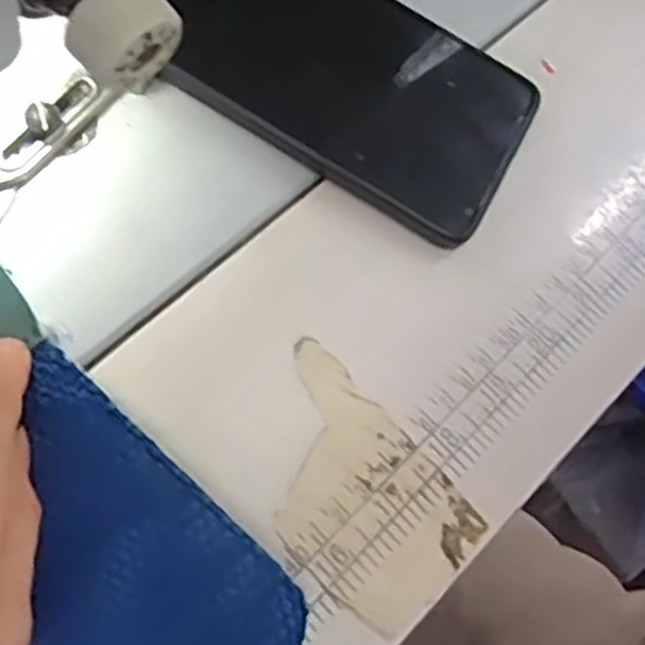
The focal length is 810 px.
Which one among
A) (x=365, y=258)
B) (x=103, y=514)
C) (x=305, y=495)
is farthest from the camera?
(x=365, y=258)

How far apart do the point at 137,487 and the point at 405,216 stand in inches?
4.99

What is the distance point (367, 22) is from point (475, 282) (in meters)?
0.107

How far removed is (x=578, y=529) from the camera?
77.6 cm

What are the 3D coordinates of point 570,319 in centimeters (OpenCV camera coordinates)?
(8.6, -0.2, 29.2)

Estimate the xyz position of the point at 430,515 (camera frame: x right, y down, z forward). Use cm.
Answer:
(3.3, 5.9, 26.2)

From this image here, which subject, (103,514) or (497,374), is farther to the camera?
(497,374)

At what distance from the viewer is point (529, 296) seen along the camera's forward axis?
29.0cm

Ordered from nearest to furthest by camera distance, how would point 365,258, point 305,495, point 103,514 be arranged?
point 103,514 < point 305,495 < point 365,258

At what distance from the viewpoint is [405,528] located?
26.0cm

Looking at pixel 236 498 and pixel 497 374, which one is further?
pixel 497 374

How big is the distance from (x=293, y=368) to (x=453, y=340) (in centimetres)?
5.6

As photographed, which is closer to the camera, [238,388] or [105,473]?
[105,473]

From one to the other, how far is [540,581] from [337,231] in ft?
0.842

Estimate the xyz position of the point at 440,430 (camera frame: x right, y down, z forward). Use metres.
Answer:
(0.037, 0.034, 0.271)

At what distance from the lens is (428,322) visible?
11.04 inches

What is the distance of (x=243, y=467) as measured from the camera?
0.827 feet

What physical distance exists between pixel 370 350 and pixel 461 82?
0.105 meters

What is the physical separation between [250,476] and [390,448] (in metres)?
0.046

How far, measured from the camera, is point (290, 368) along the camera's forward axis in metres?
0.265

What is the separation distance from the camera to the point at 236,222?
10.99 inches

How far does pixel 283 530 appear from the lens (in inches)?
9.85

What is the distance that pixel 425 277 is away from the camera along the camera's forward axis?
28.4cm
